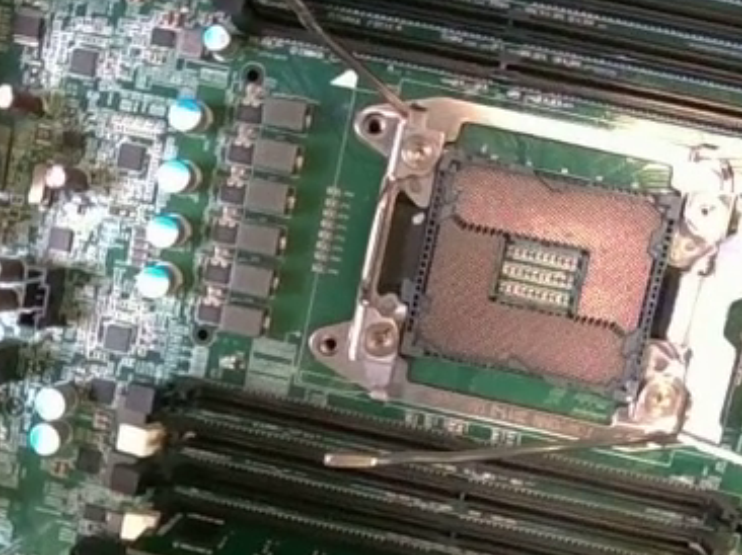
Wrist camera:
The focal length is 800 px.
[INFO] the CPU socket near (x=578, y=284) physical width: 9 cm
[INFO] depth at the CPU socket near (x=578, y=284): 20 cm
